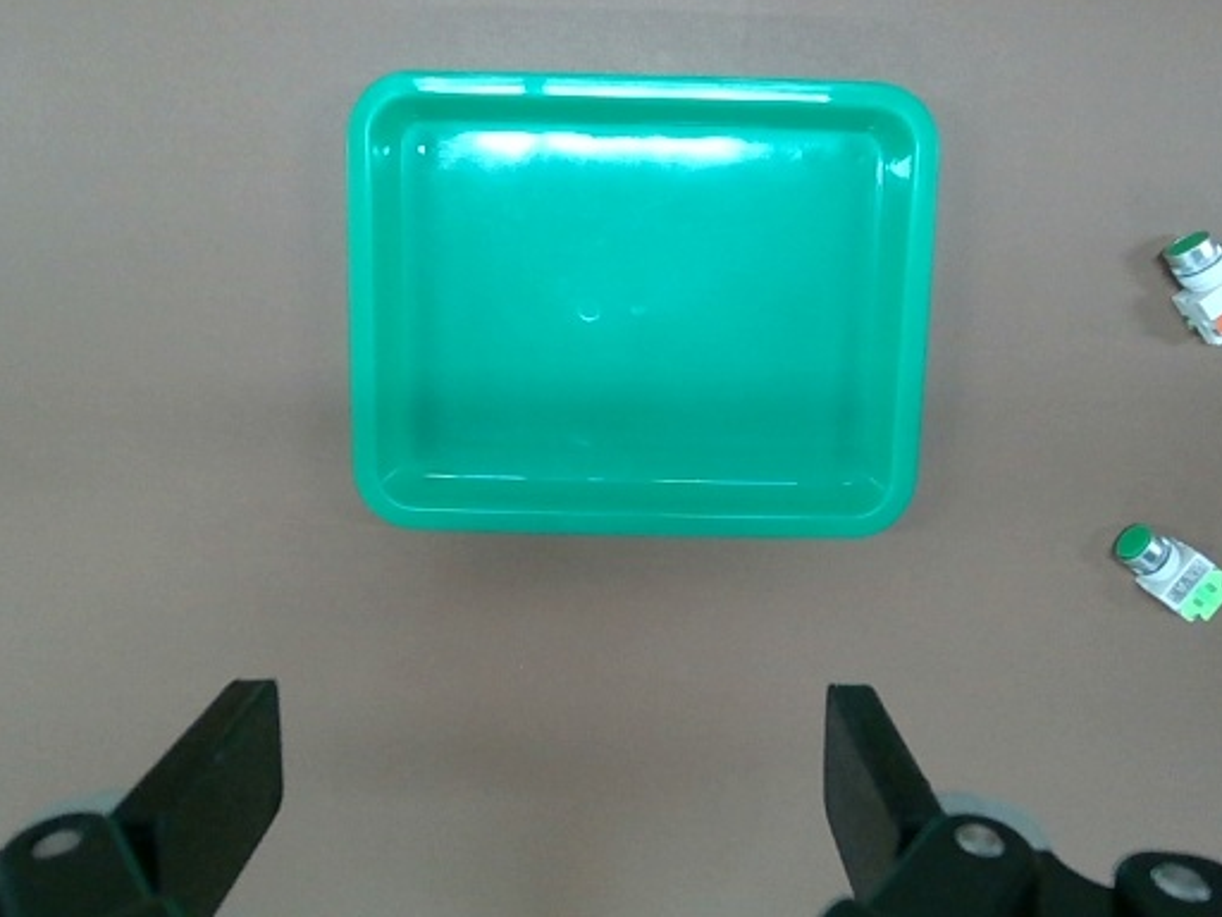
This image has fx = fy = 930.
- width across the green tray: 33.1 centimeters
